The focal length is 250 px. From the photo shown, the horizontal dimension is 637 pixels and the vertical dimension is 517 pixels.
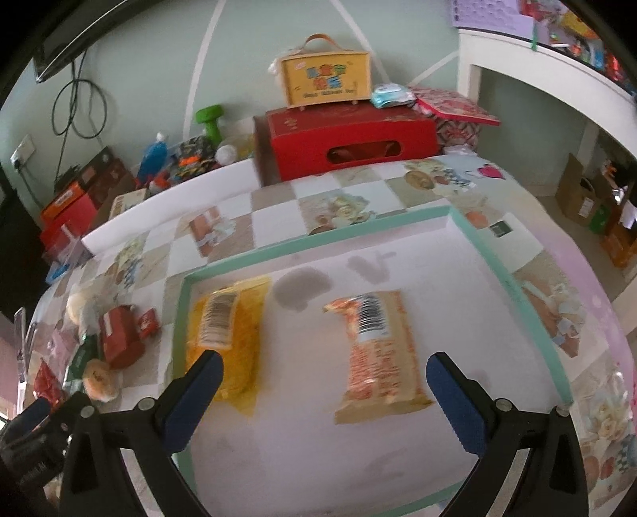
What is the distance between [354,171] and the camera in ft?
1.111

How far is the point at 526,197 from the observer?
0.271 metres

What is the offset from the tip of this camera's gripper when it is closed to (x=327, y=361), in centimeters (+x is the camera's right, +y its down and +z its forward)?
(0.3, 2.6, 5.4)

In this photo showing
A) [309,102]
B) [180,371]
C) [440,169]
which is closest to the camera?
[180,371]

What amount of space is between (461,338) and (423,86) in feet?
2.393

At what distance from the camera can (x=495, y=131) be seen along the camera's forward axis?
25.09 inches

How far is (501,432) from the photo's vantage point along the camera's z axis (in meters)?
0.047

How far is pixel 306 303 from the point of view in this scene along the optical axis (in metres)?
0.217

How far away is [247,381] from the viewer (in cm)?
16.7

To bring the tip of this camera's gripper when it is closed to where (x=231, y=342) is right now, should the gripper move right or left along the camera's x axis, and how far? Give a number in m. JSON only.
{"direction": "left", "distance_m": 0.064}

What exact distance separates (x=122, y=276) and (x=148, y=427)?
33.8cm

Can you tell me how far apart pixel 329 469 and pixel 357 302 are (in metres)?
0.123

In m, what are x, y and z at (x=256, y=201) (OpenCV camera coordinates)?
(-0.092, -0.111, 0.321)

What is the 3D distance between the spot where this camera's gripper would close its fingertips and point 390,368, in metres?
0.043

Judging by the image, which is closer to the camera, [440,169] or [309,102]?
[440,169]

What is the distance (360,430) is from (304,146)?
1.387 ft

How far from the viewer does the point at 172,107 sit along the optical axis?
427mm

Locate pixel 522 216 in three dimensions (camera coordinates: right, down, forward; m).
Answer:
(0.276, -0.089, 0.247)

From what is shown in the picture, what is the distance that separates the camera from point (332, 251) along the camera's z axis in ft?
0.795

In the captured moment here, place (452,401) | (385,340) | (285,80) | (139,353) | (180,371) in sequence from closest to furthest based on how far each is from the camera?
(452,401) < (385,340) < (180,371) < (139,353) < (285,80)

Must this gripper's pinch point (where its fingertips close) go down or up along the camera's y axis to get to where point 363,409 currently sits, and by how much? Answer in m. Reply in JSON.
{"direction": "down", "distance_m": 0.041}

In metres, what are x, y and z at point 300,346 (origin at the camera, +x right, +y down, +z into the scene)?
(-0.018, 0.053, 0.194)

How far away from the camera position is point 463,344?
17.2cm

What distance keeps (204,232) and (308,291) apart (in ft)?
0.595

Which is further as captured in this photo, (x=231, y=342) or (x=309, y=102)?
(x=309, y=102)

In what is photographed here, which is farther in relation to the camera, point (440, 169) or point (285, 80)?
point (285, 80)

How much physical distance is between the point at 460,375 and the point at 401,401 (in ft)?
0.209
